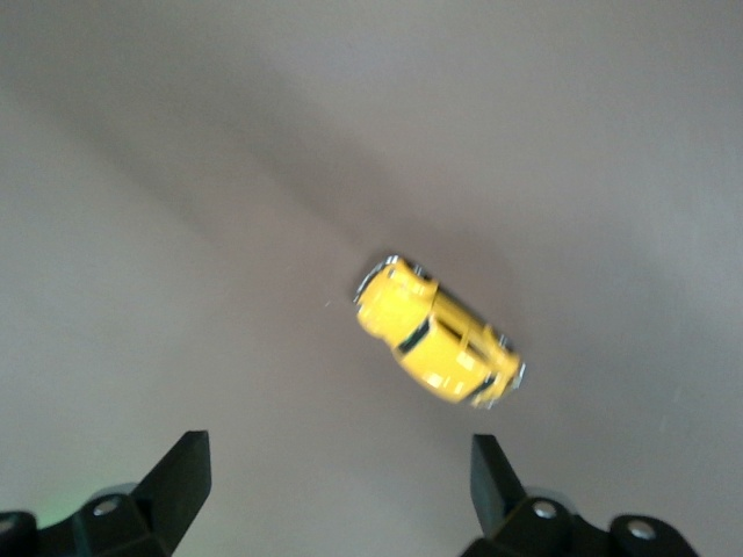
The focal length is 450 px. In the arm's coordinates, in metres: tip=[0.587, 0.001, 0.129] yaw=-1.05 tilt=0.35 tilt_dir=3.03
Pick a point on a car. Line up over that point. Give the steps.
Car: at (440, 330)
Going straight down, the gripper lands at: (391, 315)
Error right in the picture ≈ 0.028 m
Error up in the picture ≈ -0.005 m
Picture right, in the arm's axes = (cos(yaw), sin(yaw)) = (cos(-1.05), sin(-1.05)) = (0.498, -0.867)
Picture up, in the arm's axes = (-sin(yaw), cos(yaw)) = (0.867, 0.498)
Move = error right · picture right + error up · picture up = 0.028 · (0.498, -0.867) + (-0.005) · (0.867, 0.498) = (0.010, -0.027) m
Goal = tip + move = (0.587, 0.001) + (0.010, -0.027) = (0.597, -0.026) m
Length of the move = √(0.010² + (-0.027)²) = 0.029 m
Lined up already (within 0.02 m)? 0.029 ≥ 0.02, so no
